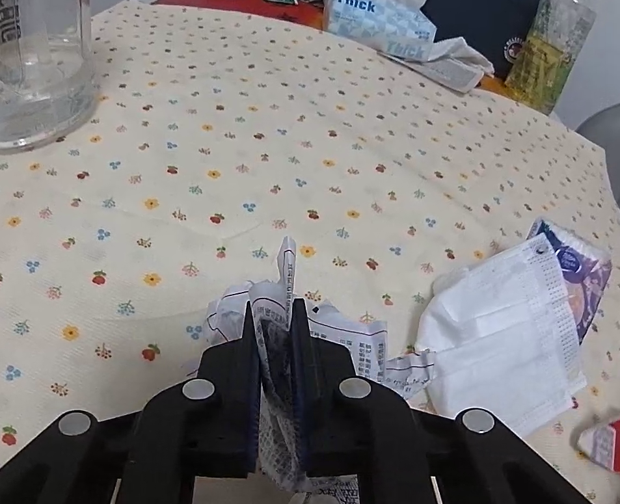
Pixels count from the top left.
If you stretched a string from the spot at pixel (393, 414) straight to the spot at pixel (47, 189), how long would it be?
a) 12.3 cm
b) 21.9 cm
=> b)
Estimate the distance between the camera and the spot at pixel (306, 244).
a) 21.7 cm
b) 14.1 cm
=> a)
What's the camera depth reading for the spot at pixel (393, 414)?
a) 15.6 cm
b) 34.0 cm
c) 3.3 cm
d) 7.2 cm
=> d)
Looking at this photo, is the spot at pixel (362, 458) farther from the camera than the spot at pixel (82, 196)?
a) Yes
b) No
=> b)
